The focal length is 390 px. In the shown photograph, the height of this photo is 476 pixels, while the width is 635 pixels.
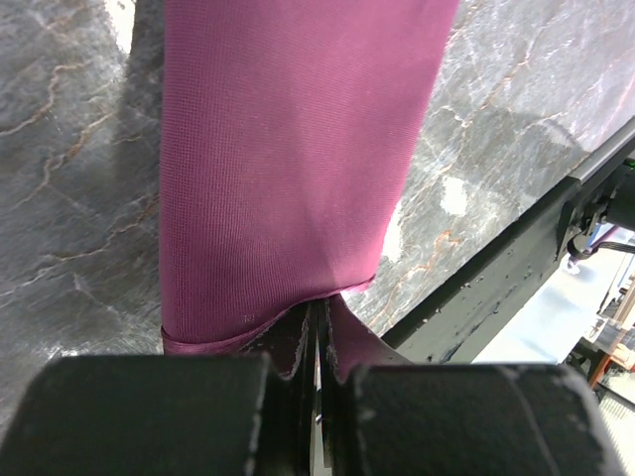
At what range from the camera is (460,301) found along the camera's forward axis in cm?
27.3

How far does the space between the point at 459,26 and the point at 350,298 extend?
0.396ft

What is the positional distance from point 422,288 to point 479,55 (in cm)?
12.2

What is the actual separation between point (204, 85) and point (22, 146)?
3.9 cm

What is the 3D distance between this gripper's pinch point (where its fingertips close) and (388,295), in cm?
6.3

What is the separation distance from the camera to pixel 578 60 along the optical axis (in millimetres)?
233

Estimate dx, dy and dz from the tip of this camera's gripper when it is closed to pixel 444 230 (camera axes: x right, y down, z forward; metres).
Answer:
(0.067, -0.023, 0.062)

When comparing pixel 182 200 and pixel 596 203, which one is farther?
pixel 596 203

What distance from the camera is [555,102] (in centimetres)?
23.7

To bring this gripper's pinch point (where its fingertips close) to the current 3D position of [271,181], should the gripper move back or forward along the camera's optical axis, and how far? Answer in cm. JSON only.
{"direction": "back", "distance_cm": 4.2}

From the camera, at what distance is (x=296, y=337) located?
0.091 metres

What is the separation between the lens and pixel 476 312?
30.3 centimetres

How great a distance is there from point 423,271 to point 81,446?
0.200 metres

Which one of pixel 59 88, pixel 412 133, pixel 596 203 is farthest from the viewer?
pixel 596 203

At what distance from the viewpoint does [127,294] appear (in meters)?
0.105

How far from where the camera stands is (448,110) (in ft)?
0.548

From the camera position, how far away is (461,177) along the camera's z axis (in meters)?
0.200

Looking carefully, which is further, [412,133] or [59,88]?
[412,133]

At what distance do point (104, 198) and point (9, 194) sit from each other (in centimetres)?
1.8

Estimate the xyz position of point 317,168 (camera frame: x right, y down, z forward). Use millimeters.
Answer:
(-2, -21, 116)

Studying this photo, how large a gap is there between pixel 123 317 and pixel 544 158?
0.271m

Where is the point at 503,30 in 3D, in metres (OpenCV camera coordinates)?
(0.079, -0.092, 0.168)

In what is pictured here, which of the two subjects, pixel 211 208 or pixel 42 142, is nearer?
pixel 42 142

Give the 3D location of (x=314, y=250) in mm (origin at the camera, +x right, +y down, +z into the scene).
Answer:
(-3, 3, 125)

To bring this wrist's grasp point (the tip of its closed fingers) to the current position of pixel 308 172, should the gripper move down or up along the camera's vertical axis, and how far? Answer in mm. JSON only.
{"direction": "up", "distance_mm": 38}

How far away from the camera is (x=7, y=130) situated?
74 mm

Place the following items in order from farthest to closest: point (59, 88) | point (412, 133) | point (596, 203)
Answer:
1. point (596, 203)
2. point (412, 133)
3. point (59, 88)
